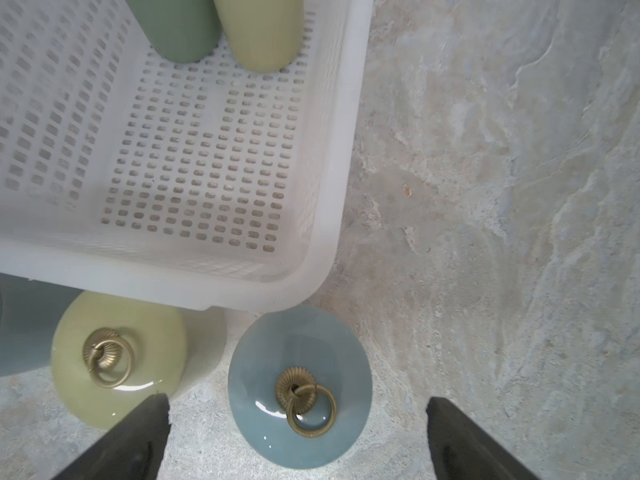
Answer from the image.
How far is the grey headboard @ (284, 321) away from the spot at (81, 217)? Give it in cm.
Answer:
There isn't a grey headboard in this view.
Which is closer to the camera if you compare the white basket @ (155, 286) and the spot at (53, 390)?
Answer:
The white basket @ (155, 286).
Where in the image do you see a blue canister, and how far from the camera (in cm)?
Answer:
(300, 387), 13.3 centimetres
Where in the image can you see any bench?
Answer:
I can't tell, because I don't see any bench.
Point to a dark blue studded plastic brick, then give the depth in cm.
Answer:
I can't see the dark blue studded plastic brick here.
